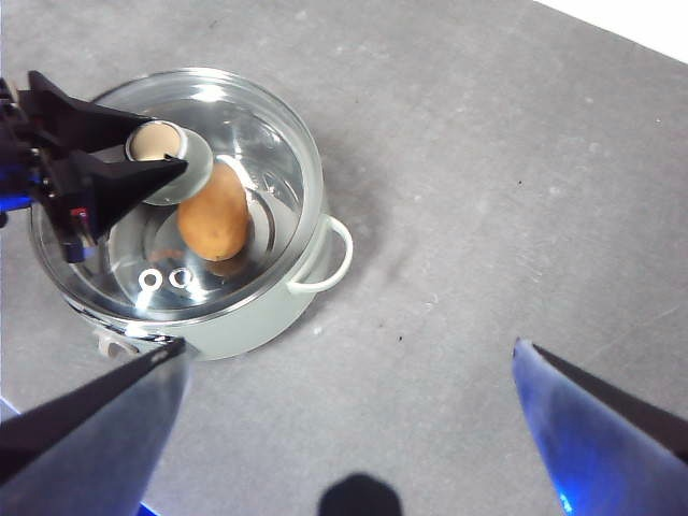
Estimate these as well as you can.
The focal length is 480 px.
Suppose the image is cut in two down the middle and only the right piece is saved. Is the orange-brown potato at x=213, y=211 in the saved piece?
no

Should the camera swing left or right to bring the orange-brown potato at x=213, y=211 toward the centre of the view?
left

